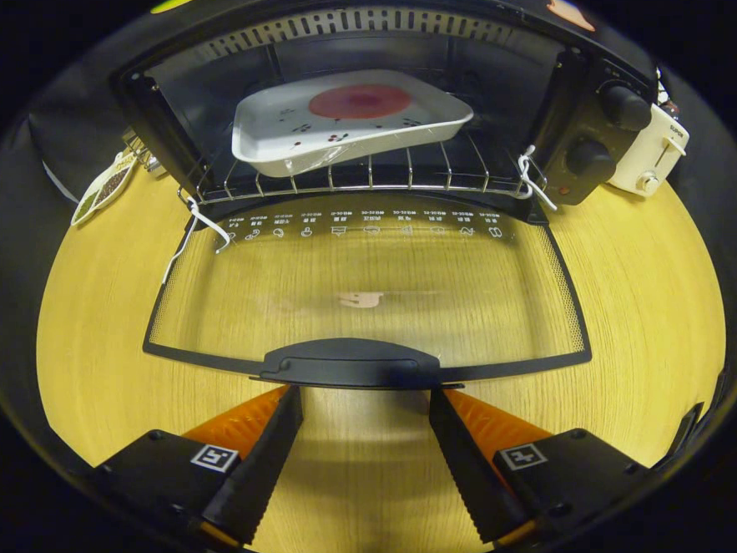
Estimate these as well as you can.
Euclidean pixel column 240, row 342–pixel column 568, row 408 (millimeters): 210
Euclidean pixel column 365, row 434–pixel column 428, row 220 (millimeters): 168
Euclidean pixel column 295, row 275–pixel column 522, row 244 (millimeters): 164
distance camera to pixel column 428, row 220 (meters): 0.192
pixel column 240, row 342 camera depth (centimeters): 14.7
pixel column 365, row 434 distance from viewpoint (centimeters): 12.0
